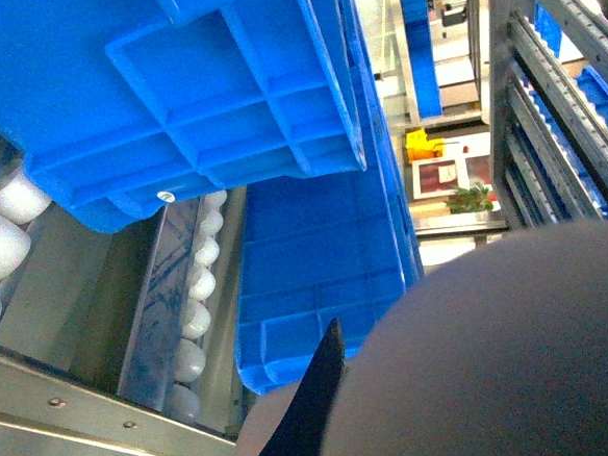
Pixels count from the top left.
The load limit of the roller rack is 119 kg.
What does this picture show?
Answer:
Blue plastic bins sit on metal racks with rows of white rollers, with a large blurry rounded shape in the foreground and a bright room behind.
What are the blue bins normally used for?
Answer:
Storing or carrying items
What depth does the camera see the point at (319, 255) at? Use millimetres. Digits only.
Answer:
389
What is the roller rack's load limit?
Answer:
The roller rack's load limit is 119 kg.
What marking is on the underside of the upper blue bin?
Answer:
A small, round white mark
